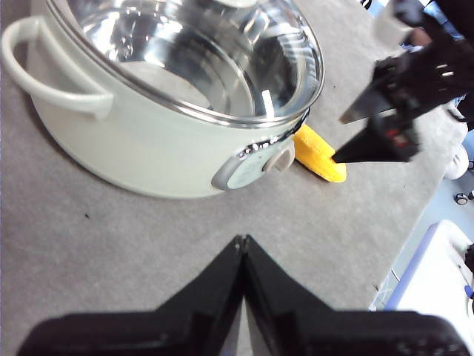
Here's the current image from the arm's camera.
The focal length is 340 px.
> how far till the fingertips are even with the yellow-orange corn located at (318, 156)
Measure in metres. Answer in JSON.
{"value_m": 0.300}
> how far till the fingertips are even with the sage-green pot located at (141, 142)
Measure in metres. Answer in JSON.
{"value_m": 0.118}
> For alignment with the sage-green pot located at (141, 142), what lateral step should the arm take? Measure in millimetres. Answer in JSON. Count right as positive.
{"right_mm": -72}
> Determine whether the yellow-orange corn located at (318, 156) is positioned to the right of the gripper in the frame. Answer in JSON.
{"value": true}
